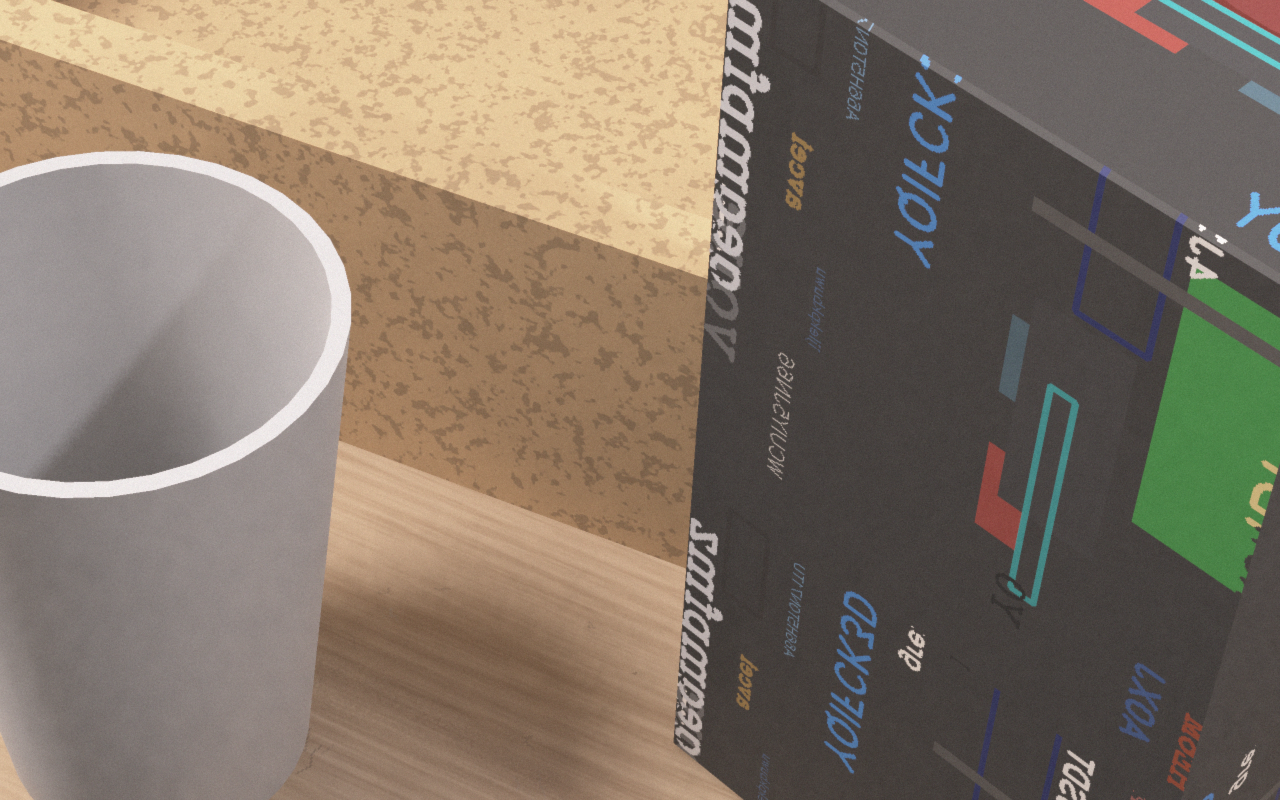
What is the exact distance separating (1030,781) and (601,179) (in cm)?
21.5

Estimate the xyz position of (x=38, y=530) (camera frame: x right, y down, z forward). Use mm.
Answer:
(-87, 19, 410)

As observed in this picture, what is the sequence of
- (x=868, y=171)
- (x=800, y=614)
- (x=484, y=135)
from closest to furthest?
(x=868, y=171), (x=800, y=614), (x=484, y=135)

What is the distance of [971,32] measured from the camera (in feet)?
1.193

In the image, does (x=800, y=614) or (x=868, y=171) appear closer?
(x=868, y=171)

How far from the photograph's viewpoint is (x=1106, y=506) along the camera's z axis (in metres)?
0.379

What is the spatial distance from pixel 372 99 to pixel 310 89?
0.110m

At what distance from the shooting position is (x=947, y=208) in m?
0.371

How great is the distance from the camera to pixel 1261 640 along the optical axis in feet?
1.268

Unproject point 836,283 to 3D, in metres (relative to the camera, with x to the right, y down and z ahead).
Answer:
(0.028, -0.016, 0.397)

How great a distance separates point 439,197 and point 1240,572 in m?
0.179

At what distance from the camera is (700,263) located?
47.9 cm

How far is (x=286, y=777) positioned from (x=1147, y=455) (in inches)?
7.41

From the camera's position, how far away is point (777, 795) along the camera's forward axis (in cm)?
48.4

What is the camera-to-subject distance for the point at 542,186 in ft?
1.613

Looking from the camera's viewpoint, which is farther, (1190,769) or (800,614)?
(800,614)

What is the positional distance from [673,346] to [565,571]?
0.059 m

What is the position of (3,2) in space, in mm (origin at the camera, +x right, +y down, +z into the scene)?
(-117, -73, 521)

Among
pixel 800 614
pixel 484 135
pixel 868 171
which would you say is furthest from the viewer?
pixel 484 135

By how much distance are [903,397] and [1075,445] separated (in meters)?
0.031

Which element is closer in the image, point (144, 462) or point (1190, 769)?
point (1190, 769)

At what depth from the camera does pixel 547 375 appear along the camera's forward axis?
20.12 inches

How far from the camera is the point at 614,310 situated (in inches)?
19.37
